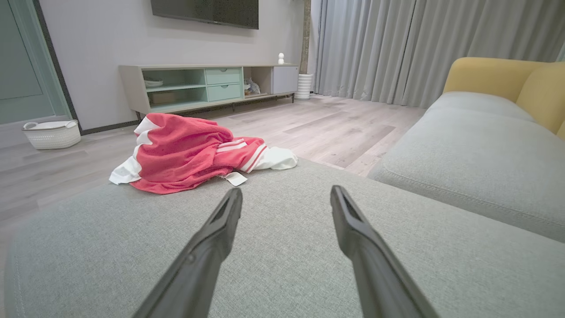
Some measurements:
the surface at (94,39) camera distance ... 156.3 cm
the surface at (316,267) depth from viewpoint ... 22.1 cm
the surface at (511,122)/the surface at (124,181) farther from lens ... The surface at (511,122)
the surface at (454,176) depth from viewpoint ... 48.3 cm
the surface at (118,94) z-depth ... 180.2 cm
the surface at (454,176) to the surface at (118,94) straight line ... 232.0 cm
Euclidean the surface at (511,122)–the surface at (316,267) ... 125.3 cm
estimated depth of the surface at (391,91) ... 325.9 cm
